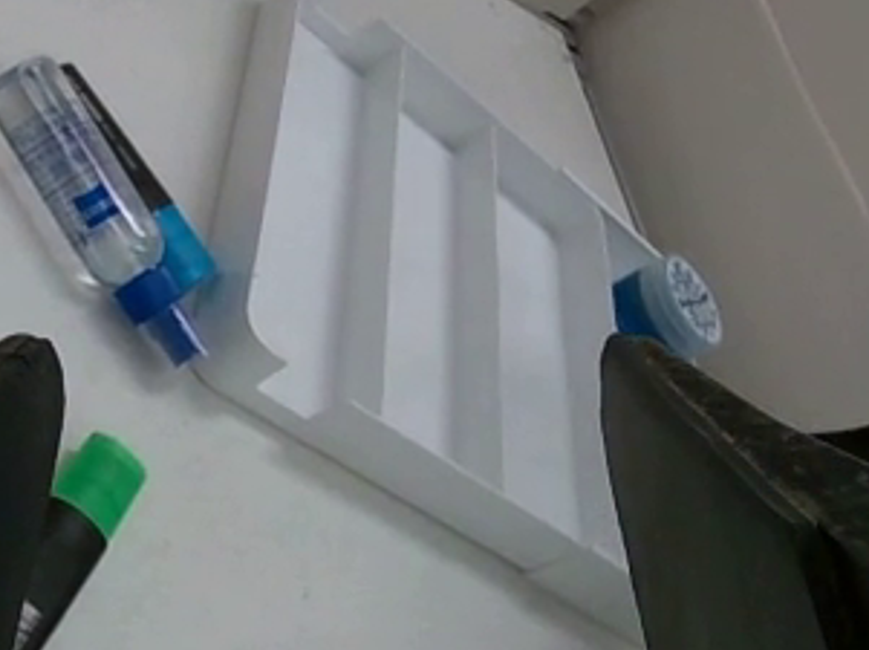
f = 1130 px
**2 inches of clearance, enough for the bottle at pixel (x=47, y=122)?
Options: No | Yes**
Yes

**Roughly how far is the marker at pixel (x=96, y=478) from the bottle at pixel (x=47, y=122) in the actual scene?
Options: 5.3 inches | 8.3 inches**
5.3 inches

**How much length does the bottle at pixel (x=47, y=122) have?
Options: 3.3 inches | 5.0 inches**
5.0 inches

